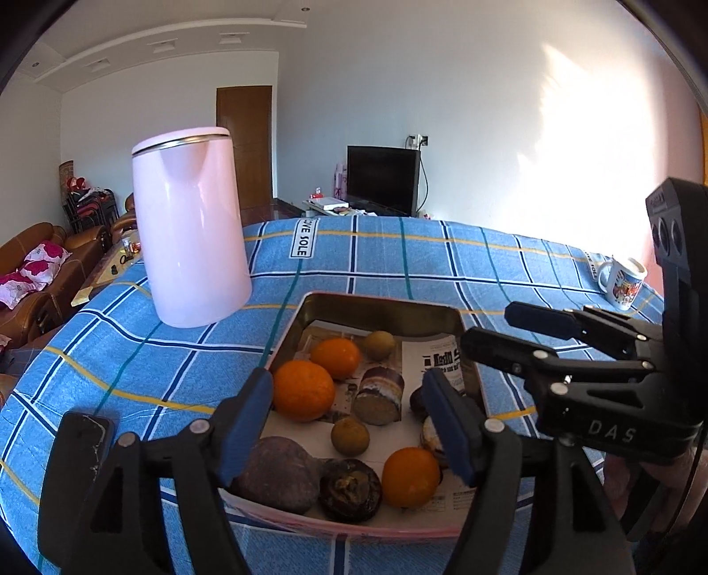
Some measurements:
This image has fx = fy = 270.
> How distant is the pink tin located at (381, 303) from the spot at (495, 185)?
Approximately 53.5 inches.
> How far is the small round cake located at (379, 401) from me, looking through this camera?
Approximately 6.8 inches.
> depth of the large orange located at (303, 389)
Approximately 6.7 inches.
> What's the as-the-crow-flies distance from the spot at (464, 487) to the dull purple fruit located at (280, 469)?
Approximately 4.7 inches.
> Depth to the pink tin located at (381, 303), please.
Approximately 10.0 inches.
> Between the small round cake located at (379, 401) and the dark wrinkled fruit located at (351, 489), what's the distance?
Approximately 2.5 inches.
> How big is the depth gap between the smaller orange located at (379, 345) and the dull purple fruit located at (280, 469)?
Approximately 4.9 inches.
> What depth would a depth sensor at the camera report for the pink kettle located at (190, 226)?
Approximately 9.1 inches.
